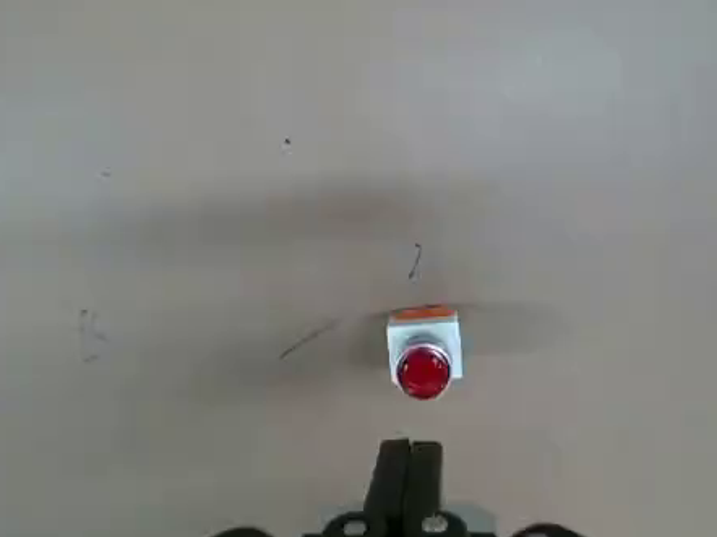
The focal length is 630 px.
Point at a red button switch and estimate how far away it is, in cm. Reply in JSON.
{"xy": [424, 370], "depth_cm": 29.3}
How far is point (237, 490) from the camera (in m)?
0.37
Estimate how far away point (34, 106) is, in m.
0.34
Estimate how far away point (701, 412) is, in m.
0.37
